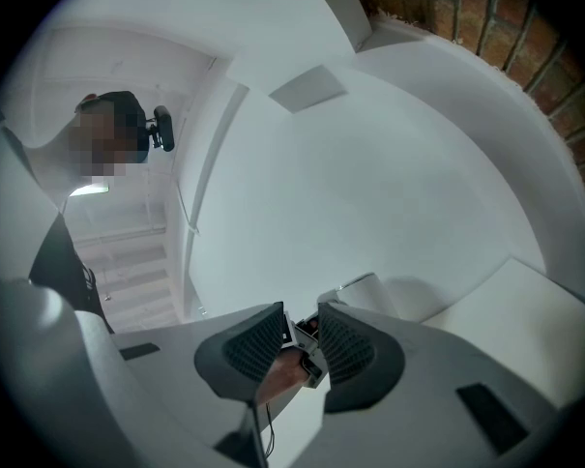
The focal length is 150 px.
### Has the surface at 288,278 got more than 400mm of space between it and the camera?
yes

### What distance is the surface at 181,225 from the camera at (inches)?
56.7

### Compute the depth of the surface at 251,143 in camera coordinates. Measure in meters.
0.642

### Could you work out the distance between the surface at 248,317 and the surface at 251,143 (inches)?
30.2

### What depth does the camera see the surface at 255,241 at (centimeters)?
71.3

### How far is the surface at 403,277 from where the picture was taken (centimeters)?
34.5

